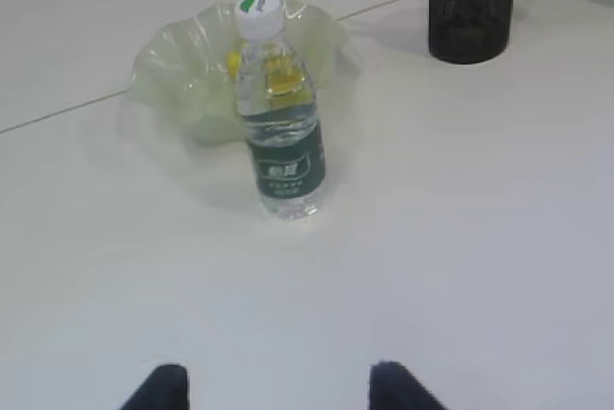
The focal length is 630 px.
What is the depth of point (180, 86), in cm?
68.0
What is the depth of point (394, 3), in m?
0.752
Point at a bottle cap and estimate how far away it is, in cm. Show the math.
Location: (260, 16)
Opposite edges: (236, 23), (283, 11)
Size in the image = √((283 − 236)² + (23 − 11)²) = 49 px
Physical size ≈ 3.2 cm
Distance = focal length × physical size ÷ size in the image = 630 × 3.2 ÷ 49 = 41.1 cm
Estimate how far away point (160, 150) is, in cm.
63.5
